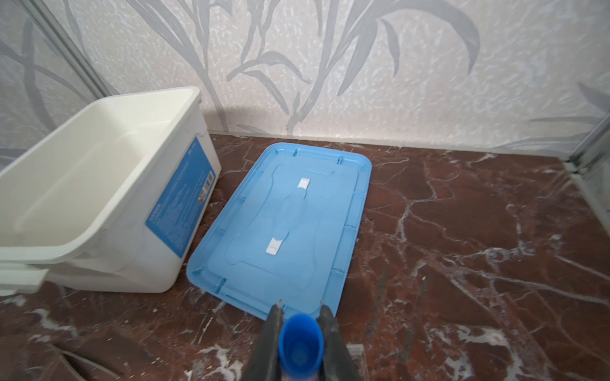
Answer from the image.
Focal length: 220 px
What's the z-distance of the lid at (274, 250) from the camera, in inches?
13.9 in

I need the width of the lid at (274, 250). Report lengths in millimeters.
249 mm

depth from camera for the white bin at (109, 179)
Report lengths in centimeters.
43.5 cm

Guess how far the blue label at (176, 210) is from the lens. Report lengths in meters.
0.344 m

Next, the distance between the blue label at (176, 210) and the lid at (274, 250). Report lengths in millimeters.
167 mm

